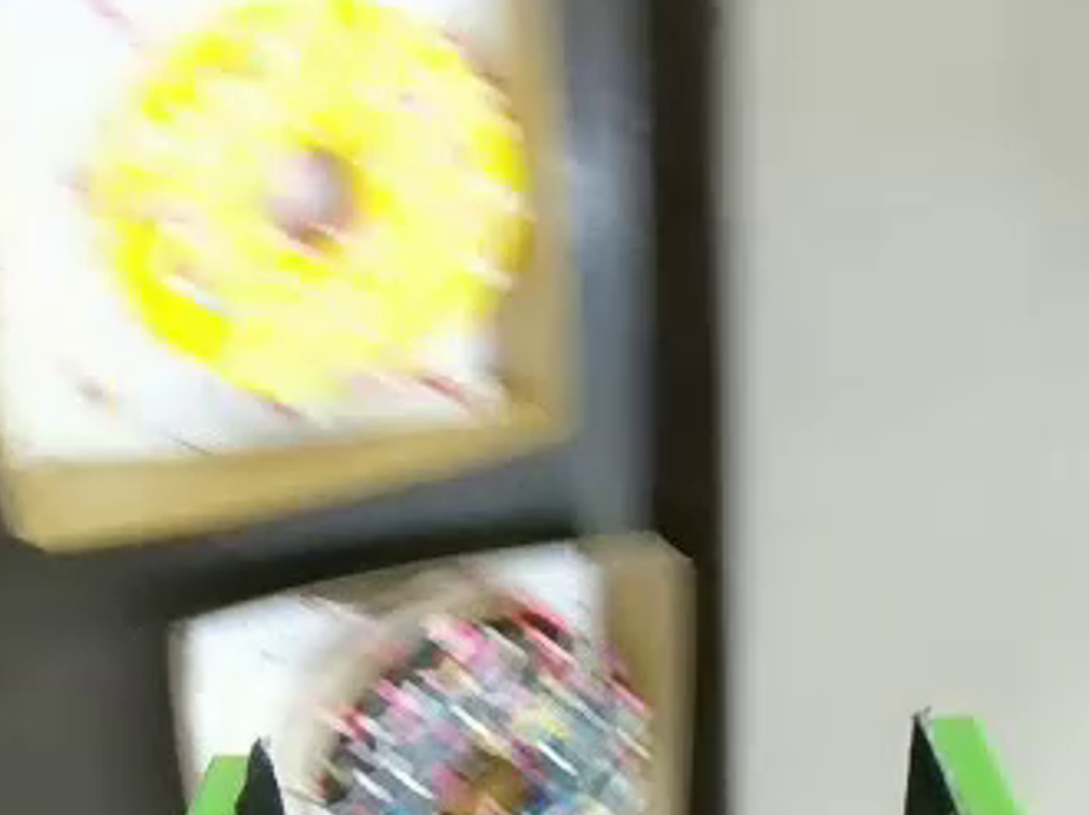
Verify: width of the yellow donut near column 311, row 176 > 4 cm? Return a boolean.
true
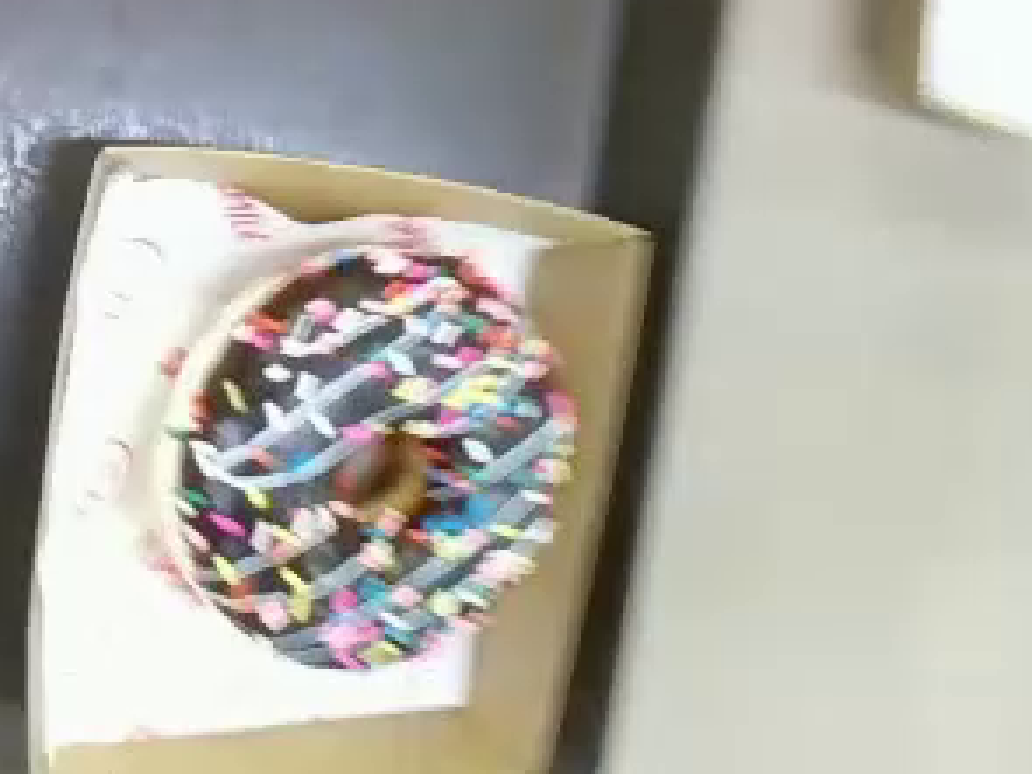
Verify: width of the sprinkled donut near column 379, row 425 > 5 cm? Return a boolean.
true
